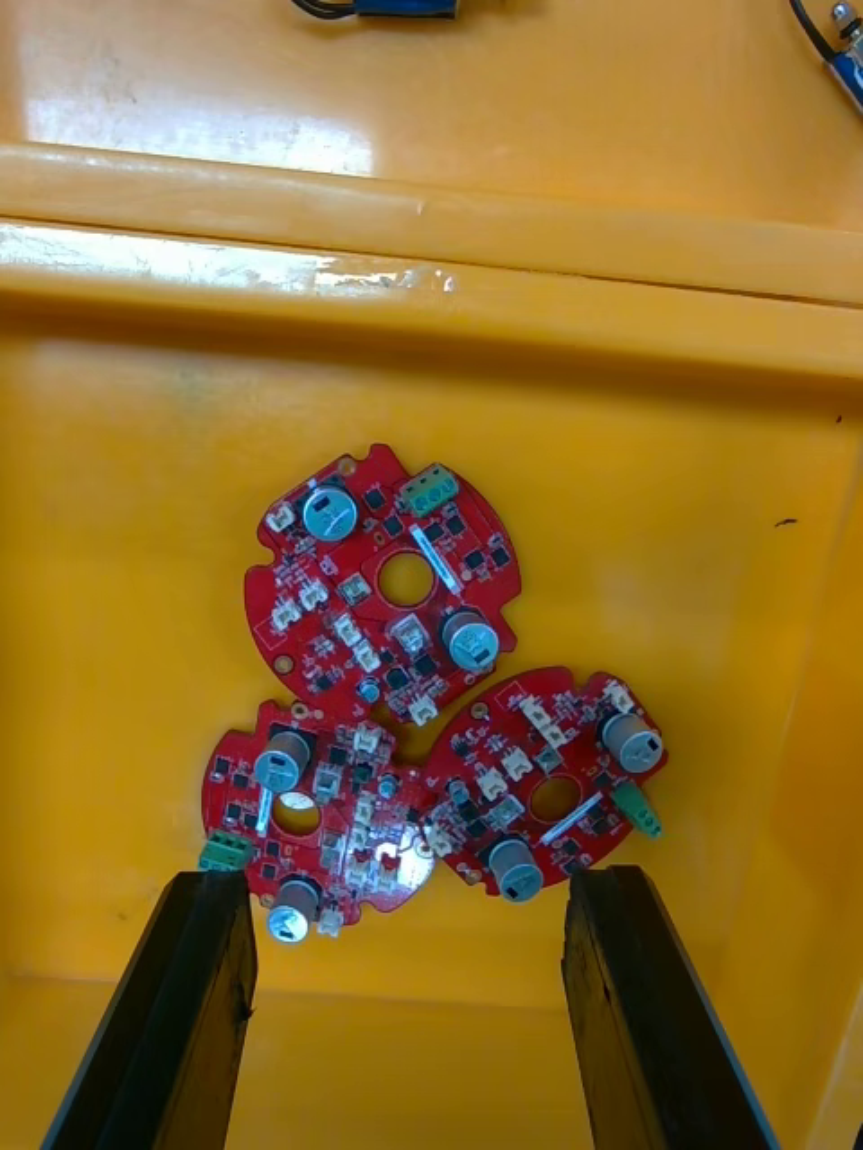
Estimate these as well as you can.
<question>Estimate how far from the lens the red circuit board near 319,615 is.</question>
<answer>Depth: 23.4 cm.</answer>
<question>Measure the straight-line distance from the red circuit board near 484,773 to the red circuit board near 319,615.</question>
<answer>8.2 cm</answer>
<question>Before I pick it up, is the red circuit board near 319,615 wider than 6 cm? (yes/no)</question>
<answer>yes</answer>
